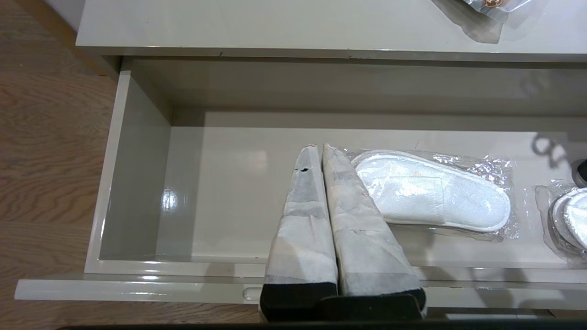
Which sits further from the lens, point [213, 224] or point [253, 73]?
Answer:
point [213, 224]
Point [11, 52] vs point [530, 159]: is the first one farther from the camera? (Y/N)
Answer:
Y
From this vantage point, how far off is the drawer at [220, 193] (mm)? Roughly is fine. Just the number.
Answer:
530
